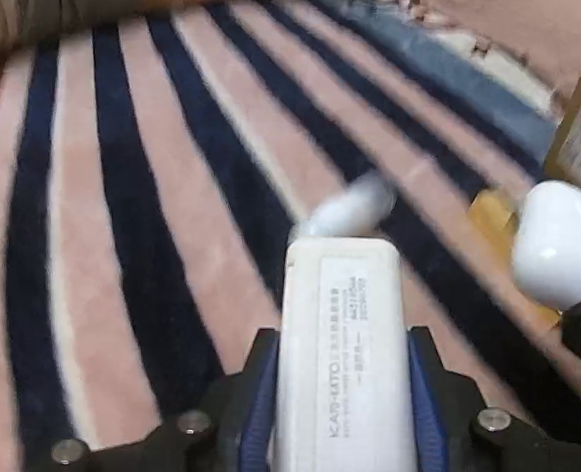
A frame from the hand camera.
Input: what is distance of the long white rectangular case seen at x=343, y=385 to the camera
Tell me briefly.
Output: About 10.2 cm from the camera.
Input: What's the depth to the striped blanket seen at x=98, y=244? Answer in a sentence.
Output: It's 21.7 cm away.
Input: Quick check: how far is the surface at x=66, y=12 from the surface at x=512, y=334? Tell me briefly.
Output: 51.0 cm or so.
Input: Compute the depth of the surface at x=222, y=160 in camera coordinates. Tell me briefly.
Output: Roughly 26.8 cm.
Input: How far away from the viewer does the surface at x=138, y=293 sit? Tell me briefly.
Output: Roughly 19.7 cm from the viewpoint.
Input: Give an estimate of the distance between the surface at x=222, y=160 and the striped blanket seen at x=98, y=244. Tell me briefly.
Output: 9.5 cm or so.
